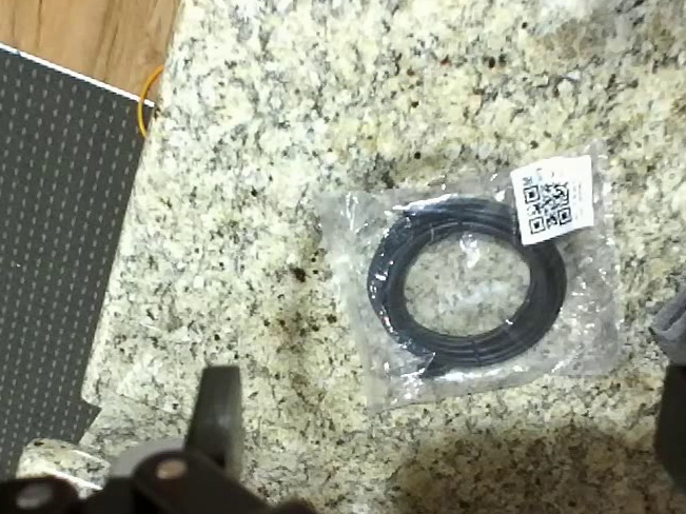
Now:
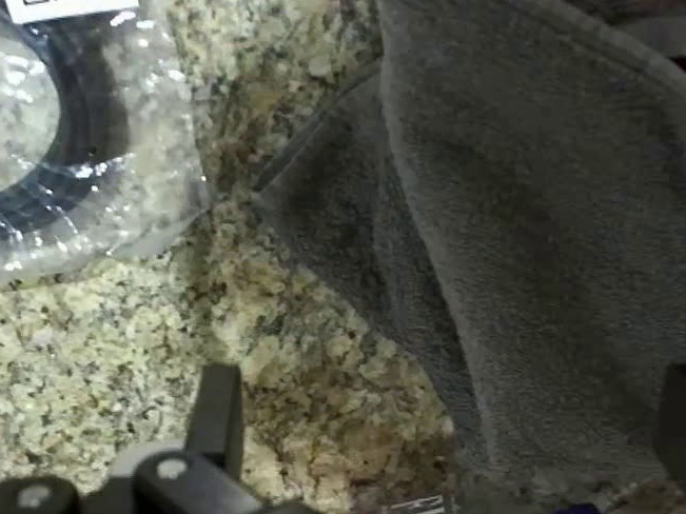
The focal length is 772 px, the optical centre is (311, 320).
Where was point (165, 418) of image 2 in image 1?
[564, 473]
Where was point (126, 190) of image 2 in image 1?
[557, 328]
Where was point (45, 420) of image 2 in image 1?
[476, 478]
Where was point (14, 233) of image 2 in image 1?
[488, 362]
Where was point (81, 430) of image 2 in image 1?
[502, 484]
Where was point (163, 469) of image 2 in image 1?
on the gripper
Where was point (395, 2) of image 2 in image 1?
out of view
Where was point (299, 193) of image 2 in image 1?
out of view
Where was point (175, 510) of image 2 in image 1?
on the gripper
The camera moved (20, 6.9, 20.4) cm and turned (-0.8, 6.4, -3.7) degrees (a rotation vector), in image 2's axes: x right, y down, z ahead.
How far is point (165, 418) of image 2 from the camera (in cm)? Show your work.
In image 1: (564, 473)
Lens distortion: small
Without the rotation = (564, 473) rotated by (0.8, -6.4, 3.7) degrees = (461, 470)
Parallax in x = 461 - 165 = 296 px
Pixels from centre = 461 - 311 = 150 px
Depth = (focal length * move right - pixels from centre * move ahead) / parallax = (772 * 20 - 150 * 20.4) / 296 = (15440 - 3060) / 296 = 12380 / 296 = 41.8 cm
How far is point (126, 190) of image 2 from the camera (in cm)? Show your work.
In image 1: (557, 328)
Lens distortion: small
Without the rotation = (557, 328) rotated by (0.8, -6.4, 3.7) degrees = (464, 330)
Parallax in x = 464 - 126 = 338 px
Pixels from centre = 464 - 311 = 153 px
Depth = (focal length * move right - pixels from centre * move ahead) / parallax = (772 * 20 - 153 * 20.4) / 338 = (15440 - 3121.2) / 338 = 12318.8 / 338 = 36.4 cm
